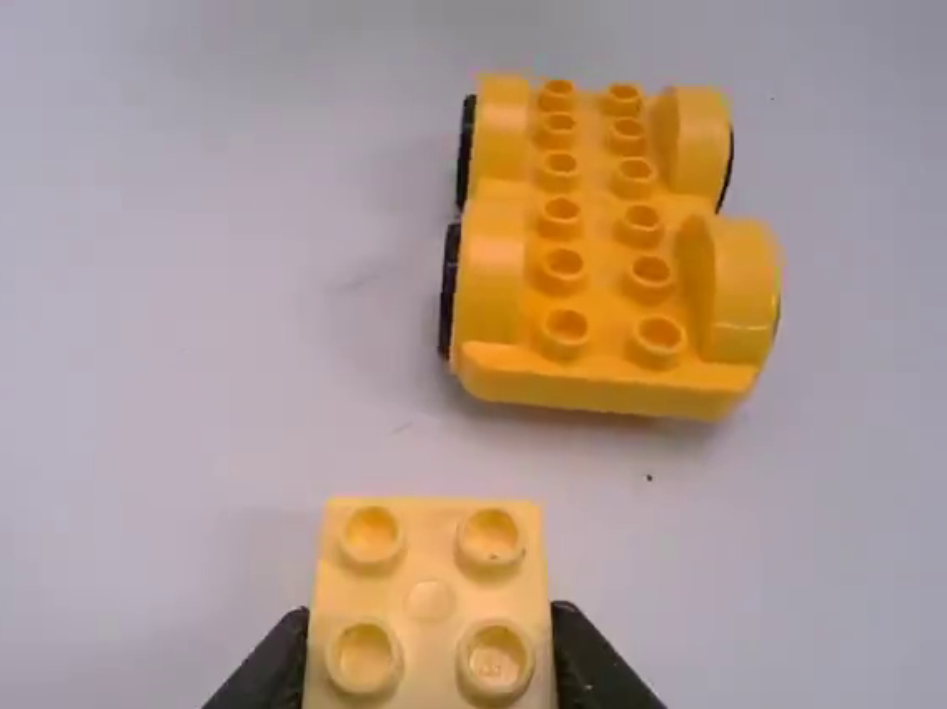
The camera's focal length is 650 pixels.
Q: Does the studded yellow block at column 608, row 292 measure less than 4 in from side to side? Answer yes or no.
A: Yes
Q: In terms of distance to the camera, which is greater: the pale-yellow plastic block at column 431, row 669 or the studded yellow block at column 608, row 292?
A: Probably the studded yellow block.
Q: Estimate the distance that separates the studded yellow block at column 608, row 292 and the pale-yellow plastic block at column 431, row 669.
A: I'd say 0.076 m.
